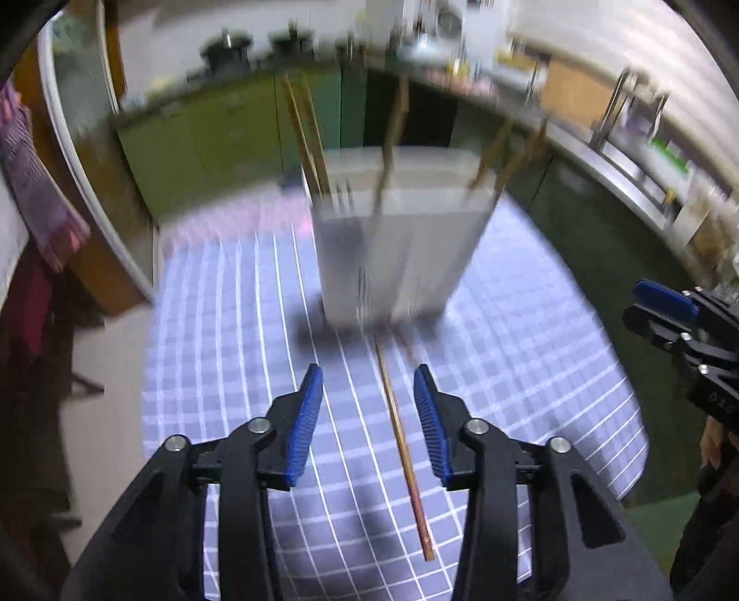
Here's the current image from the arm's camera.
Distance of the checked tablecloth seen at x=222, y=370 from the lens? Use a full sentence.
Relative to the camera, the checked tablecloth seen at x=222, y=370 sits at a depth of 263 mm.
Does the camera see pixel x=357, y=496 at a greater distance than pixel x=590, y=193? Reply YES or NO.
NO.
depth check: pixel x=123, y=267 beyond the white utensil holder seen at x=397, y=241? Reply YES or NO.
YES.
Kindly provide the distance between the white utensil holder seen at x=397, y=241 and the checked tablecloth seen at x=222, y=370. Use a full sentence.
The checked tablecloth seen at x=222, y=370 lies at a distance from the white utensil holder seen at x=397, y=241 of about 216 mm.
distance from camera to pixel x=213, y=450? Use a full sentence.
The estimated depth of pixel x=213, y=450 from the camera is 69 mm.
Give me the range from the camera to pixel x=339, y=545. Use a full sentence.
The depth of pixel x=339, y=545 is 176 mm.
Which has the lower depth value, pixel x=273, y=453 or pixel x=311, y=81? Use a full sentence.
When pixel x=273, y=453 and pixel x=311, y=81 are compared by distance to the camera, the closer is pixel x=273, y=453.
What's the straight distance from pixel x=357, y=496 over to pixel x=123, y=267? Use a full sentence.
The vector from pixel x=357, y=496 to pixel x=123, y=267 has a length of 1264 mm.
